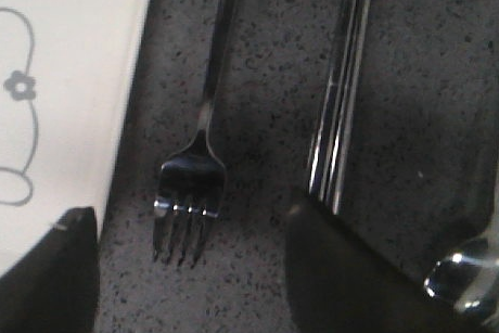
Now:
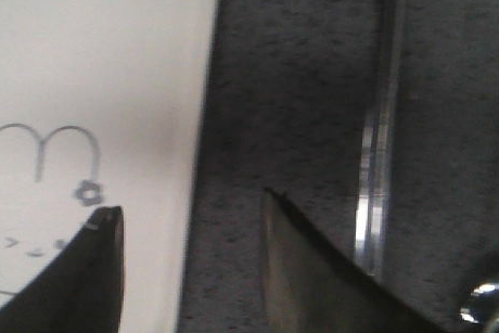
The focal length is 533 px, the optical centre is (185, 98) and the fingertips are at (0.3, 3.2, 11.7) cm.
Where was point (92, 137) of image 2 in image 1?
[28, 24]
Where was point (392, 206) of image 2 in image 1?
[355, 147]
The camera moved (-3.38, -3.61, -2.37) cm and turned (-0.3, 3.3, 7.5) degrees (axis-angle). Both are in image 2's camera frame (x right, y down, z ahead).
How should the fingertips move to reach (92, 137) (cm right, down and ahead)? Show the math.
Same point in image 1: (28, 24)
Lens distortion: small
With the camera's turn undone = (28, 24) rotated by (0.3, -3.3, -7.5) degrees = (-15, 43)
Disparity in x = -15 - 92 = -107 px
Pixels from centre = -15 - 185 = -200 px
Depth = (focal length · move right - pixels from centre · move ahead) / disparity = (533 · (-3.38) - (-200) · (-2.37)) / (-107) = (-1801.54 - 474) / (-107) = -2275.54 / (-107) = 21.3 cm
Right of the camera = (x - centre x) · depth / focal length = (92 - 185) · 21.3 / 533 = -3.7 cm
Down from the camera = (y - centre y) · depth / focal length = (137 - 98) · 21.3 / 533 = 1.6 cm
Offset = (right, down, depth) - fingertips = (-3.7, 1.6, 21.3) - (0.3, 3.2, 11.7) = (-4.0, -1.6, 9.6) cm
Between the fingers? no
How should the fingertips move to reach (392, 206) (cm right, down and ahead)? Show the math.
Same point in image 1: (355, 147)
Lens distortion: small
With the camera's turn undone = (355, 147) rotated by (0.3, -3.3, -7.5) degrees = (326, 123)
Disparity in y = 123 - 206 = -83 px
Pixels from centre = 123 - 98 = 25 px
Depth = (focal length · move down - pixels from centre · move ahead) / disparity = (533 · (-3.61) - 25 · (-2.37)) / (-83) = (-1924.13 - (-59.25)) / (-83) = -1864.88 / (-83) = 22.5 cm
Right of the camera = (x - centre x) · depth / focal length = (392 - 185) · 22.5 / 533 = 8.7 cm
Down from the camera = (y - centre y) · depth / focal length = (206 - 98) · 22.5 / 533 = 4.6 cm
Offset = (right, down, depth) - fingertips = (8.7, 4.6, 22.5) - (0.3, 3.2, 11.7) = (8.4, 1.4, 10.8) cm
Between the fingers? no
